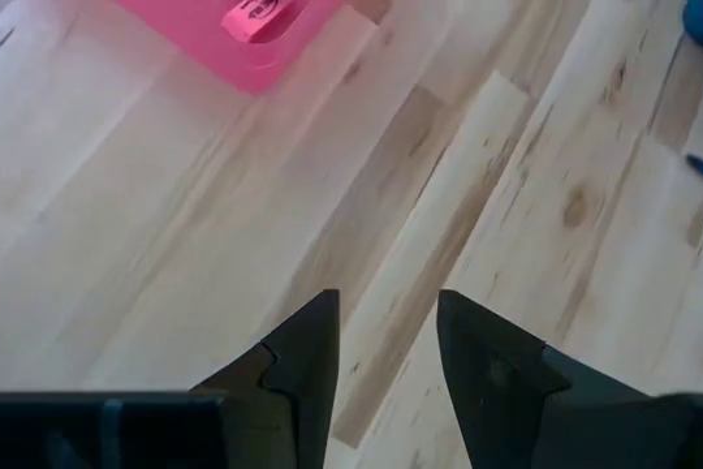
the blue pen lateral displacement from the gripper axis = Right by 28.3 cm
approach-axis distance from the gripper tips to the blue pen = 26.2 cm
